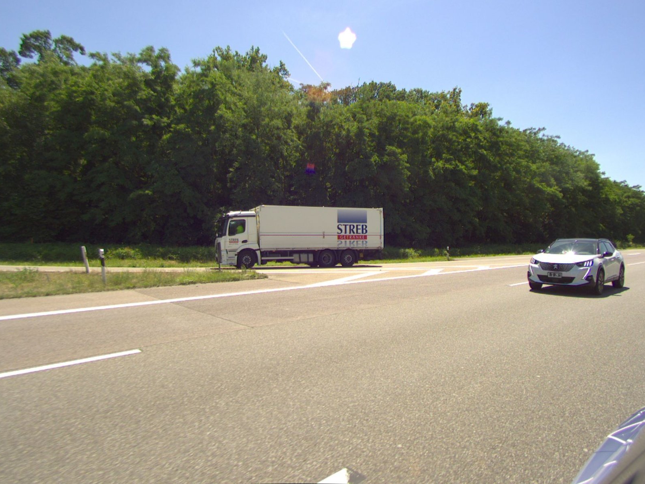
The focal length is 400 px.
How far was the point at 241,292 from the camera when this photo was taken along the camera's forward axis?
10.8 m

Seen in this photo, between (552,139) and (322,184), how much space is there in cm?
4550

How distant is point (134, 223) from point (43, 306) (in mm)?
26505

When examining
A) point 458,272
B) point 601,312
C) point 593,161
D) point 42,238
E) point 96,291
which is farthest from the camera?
point 593,161

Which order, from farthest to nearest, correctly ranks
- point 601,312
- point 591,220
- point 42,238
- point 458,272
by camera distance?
1. point 591,220
2. point 42,238
3. point 458,272
4. point 601,312

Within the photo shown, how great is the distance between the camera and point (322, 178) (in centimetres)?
3763

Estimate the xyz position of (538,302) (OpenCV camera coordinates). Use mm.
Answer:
(4983, 1347, 9604)

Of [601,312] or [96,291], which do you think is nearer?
[601,312]

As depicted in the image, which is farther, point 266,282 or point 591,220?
point 591,220

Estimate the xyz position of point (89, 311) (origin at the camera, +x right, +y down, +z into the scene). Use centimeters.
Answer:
(-467, 135, 778)

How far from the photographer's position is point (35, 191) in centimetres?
2963

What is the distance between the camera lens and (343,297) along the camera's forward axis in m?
9.96

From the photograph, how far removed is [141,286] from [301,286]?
15.7 ft

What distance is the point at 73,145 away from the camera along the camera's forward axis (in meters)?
29.3

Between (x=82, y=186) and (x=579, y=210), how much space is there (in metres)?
67.5

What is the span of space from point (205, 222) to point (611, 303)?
27.6m

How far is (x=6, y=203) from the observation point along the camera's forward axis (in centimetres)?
2877

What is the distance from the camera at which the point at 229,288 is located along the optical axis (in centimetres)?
1175

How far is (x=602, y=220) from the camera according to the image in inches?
3041

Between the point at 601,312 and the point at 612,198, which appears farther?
the point at 612,198

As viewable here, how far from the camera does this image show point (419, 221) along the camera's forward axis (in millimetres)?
40332

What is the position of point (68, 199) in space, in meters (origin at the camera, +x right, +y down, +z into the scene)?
(-20.52, -3.28, 31.16)

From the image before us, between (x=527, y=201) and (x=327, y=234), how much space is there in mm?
37240
